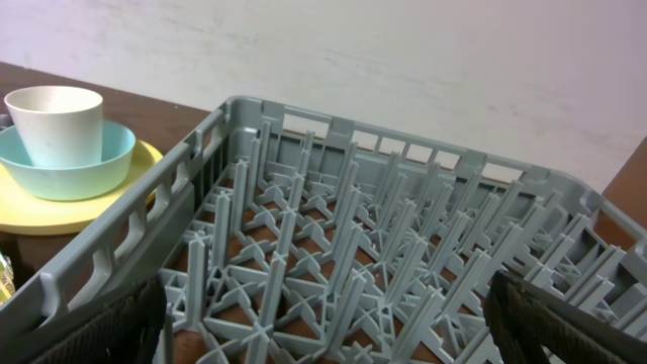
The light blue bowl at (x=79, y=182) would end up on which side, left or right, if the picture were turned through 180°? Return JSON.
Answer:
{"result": "right"}
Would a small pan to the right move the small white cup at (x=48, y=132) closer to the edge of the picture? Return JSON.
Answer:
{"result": "yes"}
